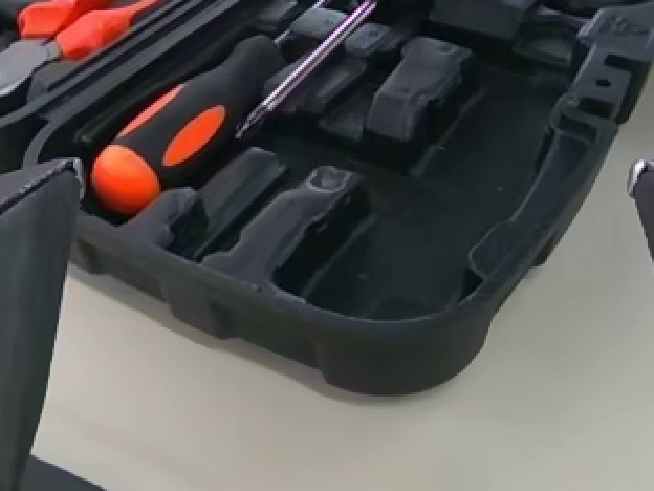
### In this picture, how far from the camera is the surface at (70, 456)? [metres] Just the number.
0.191

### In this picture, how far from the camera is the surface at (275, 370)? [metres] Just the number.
0.206

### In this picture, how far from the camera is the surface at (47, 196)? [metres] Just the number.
0.090

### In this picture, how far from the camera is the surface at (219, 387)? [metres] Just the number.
0.203

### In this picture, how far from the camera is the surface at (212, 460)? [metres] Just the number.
0.188

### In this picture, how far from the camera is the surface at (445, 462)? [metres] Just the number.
0.186

